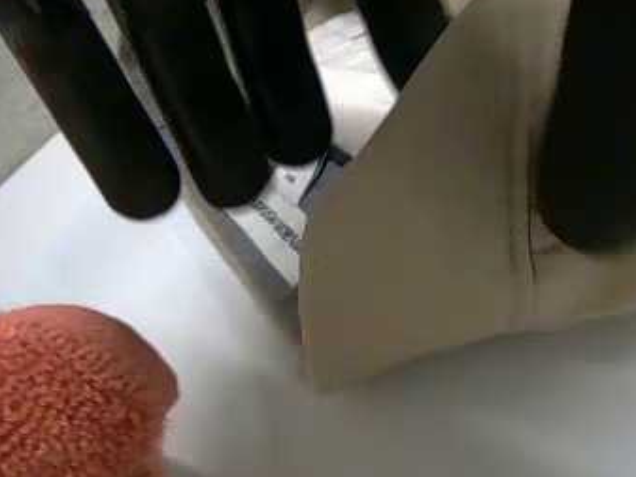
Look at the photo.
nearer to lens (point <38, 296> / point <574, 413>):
point <574, 413>
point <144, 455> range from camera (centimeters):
13
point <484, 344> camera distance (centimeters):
16
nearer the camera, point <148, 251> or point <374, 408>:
point <374, 408>
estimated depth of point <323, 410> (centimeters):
17
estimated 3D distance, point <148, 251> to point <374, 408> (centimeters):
15
